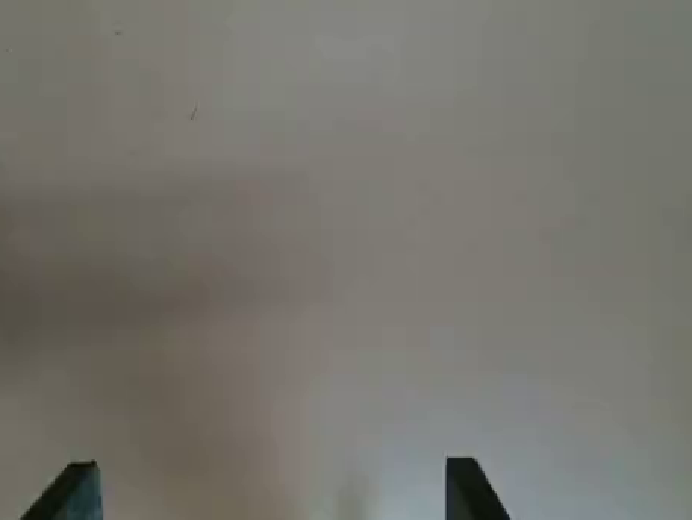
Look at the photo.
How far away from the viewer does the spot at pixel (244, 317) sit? About 62.7 cm.
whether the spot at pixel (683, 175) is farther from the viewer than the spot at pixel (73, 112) Yes.
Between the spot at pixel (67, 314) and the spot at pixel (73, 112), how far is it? About 20.8 cm.
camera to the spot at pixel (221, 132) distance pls About 57.4 cm.
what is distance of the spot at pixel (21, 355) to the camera About 60.5 cm.
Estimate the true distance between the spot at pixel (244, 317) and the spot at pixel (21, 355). About 24.1 cm.
